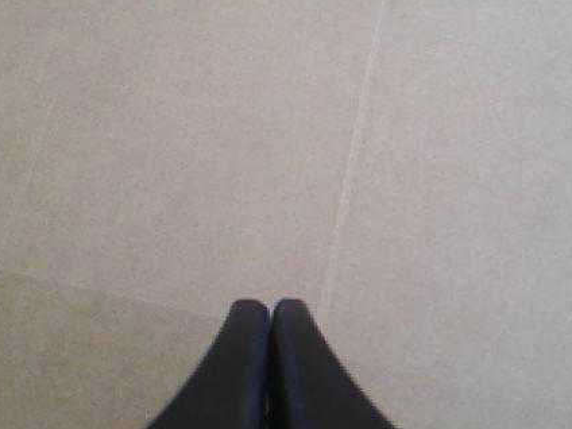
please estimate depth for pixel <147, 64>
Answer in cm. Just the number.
25.9
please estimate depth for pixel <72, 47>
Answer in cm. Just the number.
25.9
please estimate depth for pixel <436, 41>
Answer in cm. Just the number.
26.3
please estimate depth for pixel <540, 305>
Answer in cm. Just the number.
24.3
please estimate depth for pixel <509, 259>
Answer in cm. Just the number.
24.6
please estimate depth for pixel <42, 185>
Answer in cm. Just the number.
24.8
